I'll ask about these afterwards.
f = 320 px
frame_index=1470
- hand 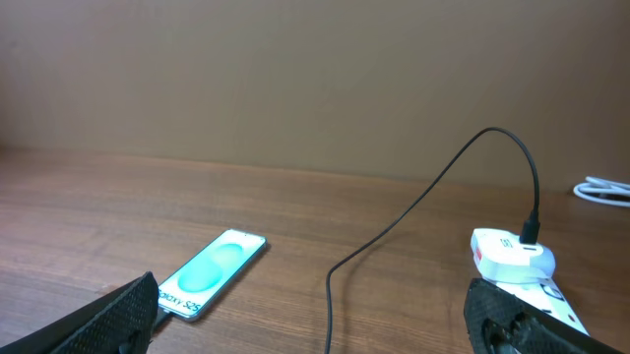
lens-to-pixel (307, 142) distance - 64.1 cm
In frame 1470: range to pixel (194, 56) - 62.2 cm
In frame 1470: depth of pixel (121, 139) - 75.4 cm
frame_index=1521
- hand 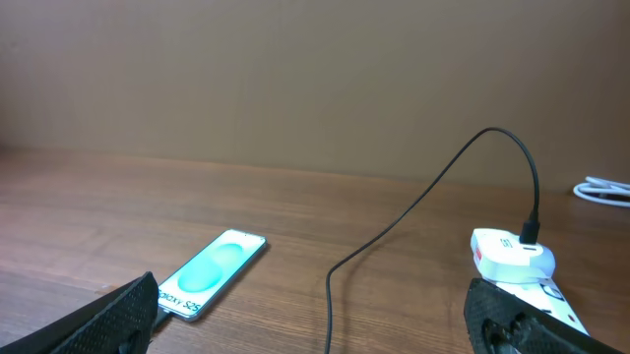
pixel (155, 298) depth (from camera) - 9.4 cm
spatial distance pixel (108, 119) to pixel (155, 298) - 79.0 cm
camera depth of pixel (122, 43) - 64.8 cm
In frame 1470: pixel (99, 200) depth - 55.5 cm
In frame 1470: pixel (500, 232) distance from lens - 35.4 cm
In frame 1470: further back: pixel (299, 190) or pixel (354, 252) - pixel (299, 190)
